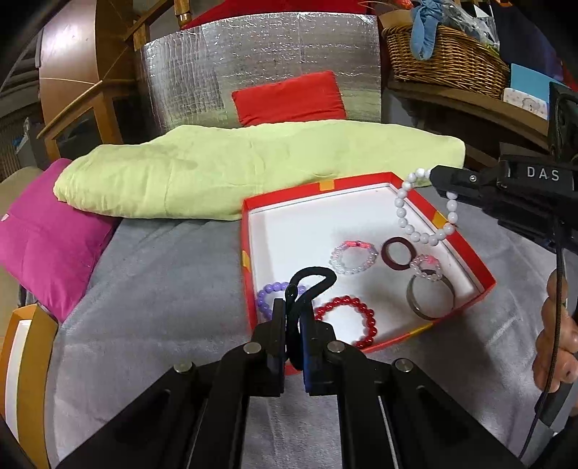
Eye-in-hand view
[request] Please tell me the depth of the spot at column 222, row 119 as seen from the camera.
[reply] 30.5 inches
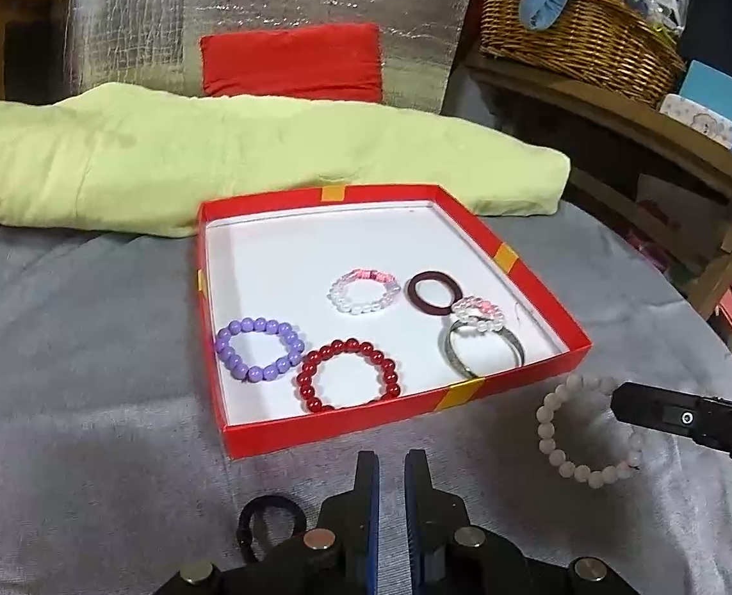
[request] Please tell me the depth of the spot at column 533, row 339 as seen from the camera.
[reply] 11.7 inches
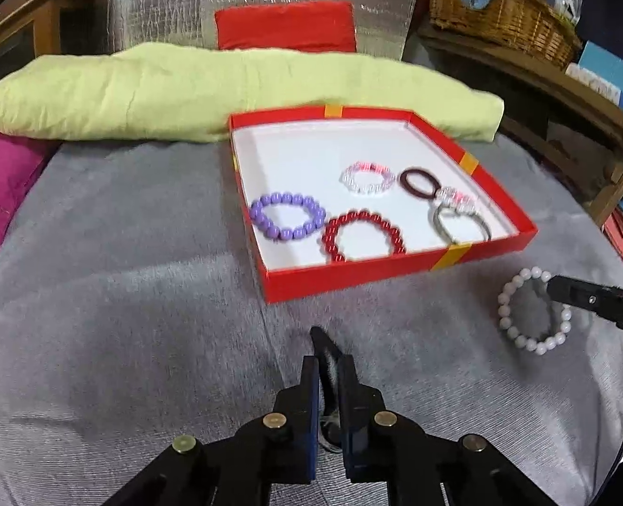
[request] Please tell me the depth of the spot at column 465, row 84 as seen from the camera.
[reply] 34.7 inches
